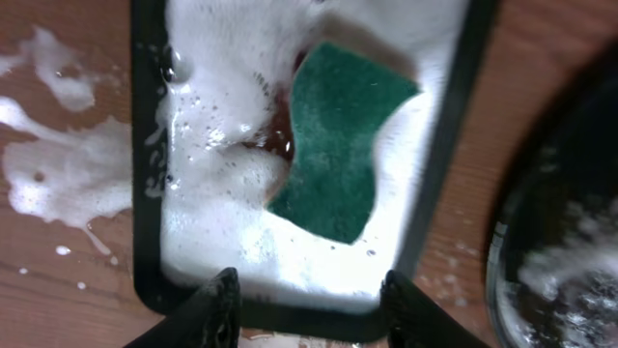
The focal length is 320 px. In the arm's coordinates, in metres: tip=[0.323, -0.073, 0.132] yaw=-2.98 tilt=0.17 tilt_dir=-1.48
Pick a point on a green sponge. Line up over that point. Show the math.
Green sponge: pixel (337, 145)
Spot straight below the gripper: (308, 177)
Gap right in the image ≈ 0.018 m
Gap up in the image ≈ 0.022 m
Image right, in the arm's axes = (cos(yaw), sin(yaw)) = (cos(-2.98), sin(-2.98)) = (-0.987, -0.161)
Image up, in the arm's axes = (-sin(yaw), cos(yaw)) = (0.161, -0.987)
Move = gap right × image right + gap up × image up = 0.018 × (-0.987, -0.161) + 0.022 × (0.161, -0.987) = (-0.014, -0.025) m
New position = tip + move = (0.323, -0.073) + (-0.014, -0.025) = (0.309, -0.098) m
Length of the move = √((-0.014)² + (-0.025)²) = 0.029 m
Lined up before moving (within 0.02 m)? 0.029 ≥ 0.02, so no
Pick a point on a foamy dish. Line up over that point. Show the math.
Foamy dish: pixel (145, 193)
Spot straight below the gripper: (308, 177)
Gap right in the image ≈ -0.111 m
Gap up in the image ≈ -0.014 m
Image right, in the arm's axes = (cos(yaw), sin(yaw)) = (cos(-2.98), sin(-2.98)) = (-0.987, -0.161)
Image up, in the arm's axes = (-sin(yaw), cos(yaw)) = (0.161, -0.987)
Move = gap right × image right + gap up × image up = -0.111 × (-0.987, -0.161) + (-0.014) × (0.161, -0.987) = (0.107, 0.032) m
New position = tip + move = (0.323, -0.073) + (0.107, 0.032) = (0.430, -0.041) m
Length of the move = √(0.107² + 0.032²) = 0.112 m
Lined up before moving (within 0.02 m)? 0.112 ≥ 0.02, so no
